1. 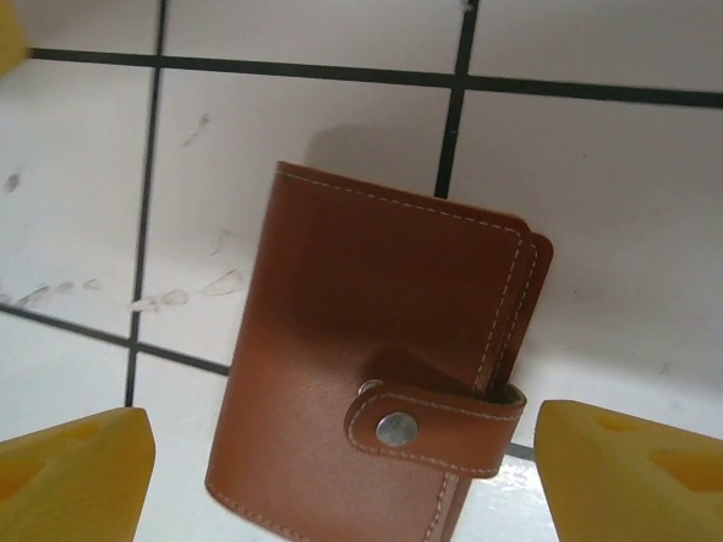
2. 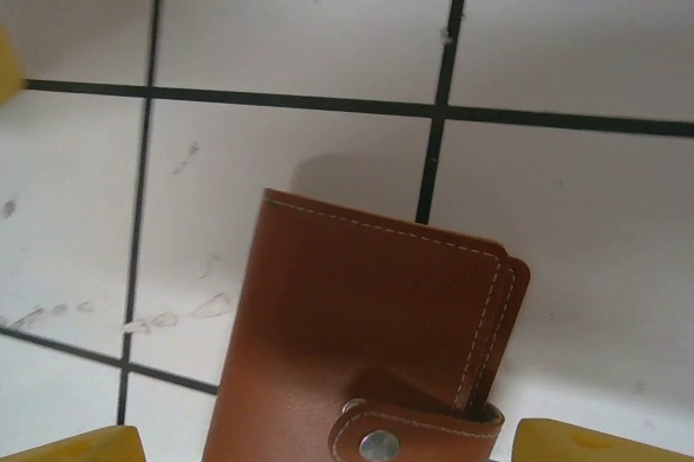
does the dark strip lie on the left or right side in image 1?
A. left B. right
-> B
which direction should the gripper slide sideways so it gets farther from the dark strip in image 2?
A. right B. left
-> B
